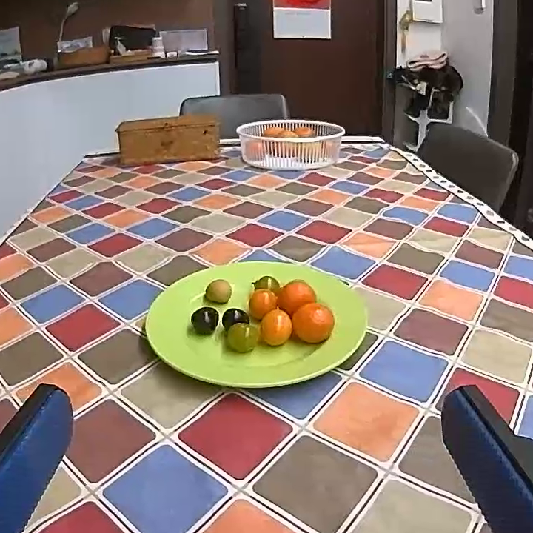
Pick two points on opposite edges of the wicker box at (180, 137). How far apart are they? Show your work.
Actual size ≈ 24.7 cm
Edge pixels: (119, 143), (218, 135)
Size in the image = √((218 - 119)² + (143 - 135)²) = 99 px
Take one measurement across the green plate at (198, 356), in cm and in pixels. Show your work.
Actual size ≈ 21.6 cm
Edge pixels: (146, 324), (366, 324)
Size in the image = 366 - 146 = 220 px
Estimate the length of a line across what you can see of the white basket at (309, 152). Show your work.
Actual size ≈ 23.1 cm
Edge pixels: (240, 144), (340, 144)
Size in the image = 340 - 240 = 100 px
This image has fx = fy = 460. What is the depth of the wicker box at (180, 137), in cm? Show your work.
Depth = focal length × actual size / size in the image = 460 × 24.7 / 99 = 114.8 cm
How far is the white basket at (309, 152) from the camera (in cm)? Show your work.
Depth = focal length × actual size / size in the image = 460 × 23.1 / 100 = 106.3 cm
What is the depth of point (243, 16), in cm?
228.1
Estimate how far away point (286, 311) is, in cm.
45.8
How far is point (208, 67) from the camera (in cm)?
198.3
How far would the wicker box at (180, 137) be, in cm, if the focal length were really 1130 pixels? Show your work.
Depth = focal length × actual size / size in the image = 1130 × 24.7 / 99 = 281.9 cm
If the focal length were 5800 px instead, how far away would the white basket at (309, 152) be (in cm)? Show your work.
Depth = focal length × actual size / size in the image = 5800 × 23.1 / 100 = 1339.8 cm
